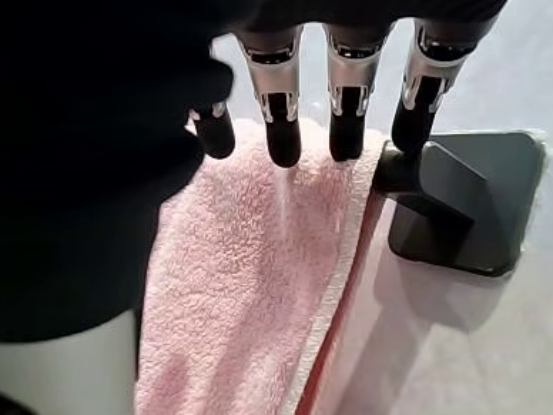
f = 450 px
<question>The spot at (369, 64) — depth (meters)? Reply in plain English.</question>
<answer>It's about 0.138 m away.</answer>
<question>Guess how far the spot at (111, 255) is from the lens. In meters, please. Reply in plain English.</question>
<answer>0.064 m.</answer>
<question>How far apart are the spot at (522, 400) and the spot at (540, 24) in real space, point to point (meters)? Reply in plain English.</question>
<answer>approx 0.211 m</answer>
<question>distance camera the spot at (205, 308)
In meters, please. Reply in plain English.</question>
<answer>The depth is 0.212 m.</answer>
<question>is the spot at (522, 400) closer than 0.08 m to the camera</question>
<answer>no</answer>
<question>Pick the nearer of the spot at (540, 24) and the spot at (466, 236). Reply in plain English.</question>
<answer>Looks like the spot at (466, 236).</answer>
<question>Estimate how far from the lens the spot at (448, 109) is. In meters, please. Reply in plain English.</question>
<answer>The depth is 0.292 m.</answer>
